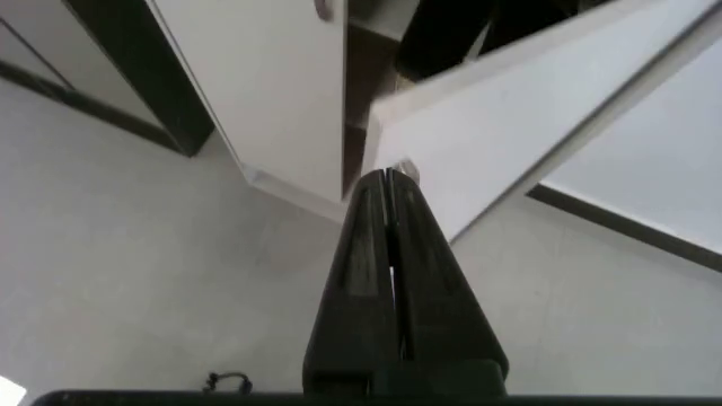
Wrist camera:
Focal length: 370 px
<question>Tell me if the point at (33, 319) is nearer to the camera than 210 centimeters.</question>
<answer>Yes</answer>
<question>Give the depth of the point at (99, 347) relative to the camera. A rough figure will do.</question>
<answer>99 centimeters</answer>
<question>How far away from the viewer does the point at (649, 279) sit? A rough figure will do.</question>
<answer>109 centimeters</answer>
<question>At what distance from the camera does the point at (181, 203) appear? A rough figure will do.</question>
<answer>110 centimeters</answer>
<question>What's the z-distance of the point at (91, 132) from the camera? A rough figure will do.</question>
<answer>117 centimeters</answer>
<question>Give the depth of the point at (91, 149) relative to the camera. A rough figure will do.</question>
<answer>115 centimeters</answer>
